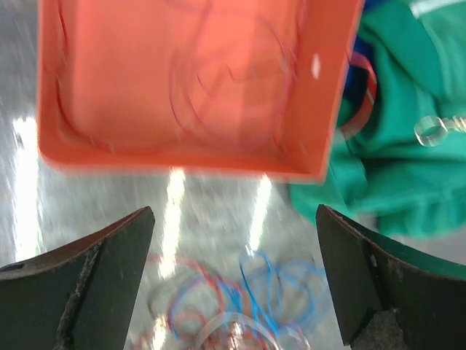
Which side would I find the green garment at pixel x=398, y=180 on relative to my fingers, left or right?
right

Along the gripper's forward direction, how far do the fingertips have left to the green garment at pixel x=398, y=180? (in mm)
73 mm

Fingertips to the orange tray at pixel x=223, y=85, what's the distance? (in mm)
134 mm

